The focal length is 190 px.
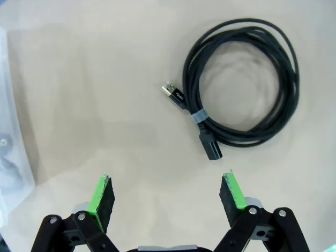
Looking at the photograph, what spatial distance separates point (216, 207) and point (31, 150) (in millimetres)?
284

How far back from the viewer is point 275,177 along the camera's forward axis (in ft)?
0.717

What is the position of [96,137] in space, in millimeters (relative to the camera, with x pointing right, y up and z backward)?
(-90, -14, -234)

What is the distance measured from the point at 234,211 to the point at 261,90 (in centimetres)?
15.0

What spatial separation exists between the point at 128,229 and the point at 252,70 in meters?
0.267

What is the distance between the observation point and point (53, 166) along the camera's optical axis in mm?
248

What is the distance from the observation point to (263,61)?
200mm

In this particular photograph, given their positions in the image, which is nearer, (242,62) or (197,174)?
(242,62)

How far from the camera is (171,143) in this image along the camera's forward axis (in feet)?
0.739

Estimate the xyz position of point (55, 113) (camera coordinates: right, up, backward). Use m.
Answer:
(-0.154, 0.018, -0.235)

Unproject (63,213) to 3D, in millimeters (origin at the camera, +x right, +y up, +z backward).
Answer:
(-170, -141, -261)

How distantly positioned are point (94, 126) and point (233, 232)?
200mm

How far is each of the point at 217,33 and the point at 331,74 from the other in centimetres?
16.9

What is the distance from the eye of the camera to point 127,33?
21.1 cm

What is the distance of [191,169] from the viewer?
0.747 feet

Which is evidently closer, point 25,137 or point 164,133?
point 164,133

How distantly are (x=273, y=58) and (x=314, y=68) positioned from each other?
0.065 metres

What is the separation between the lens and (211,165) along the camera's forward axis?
0.736 ft

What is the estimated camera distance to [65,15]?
213 mm

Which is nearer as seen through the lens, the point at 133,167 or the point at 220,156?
the point at 220,156

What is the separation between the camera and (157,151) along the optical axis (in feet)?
0.750
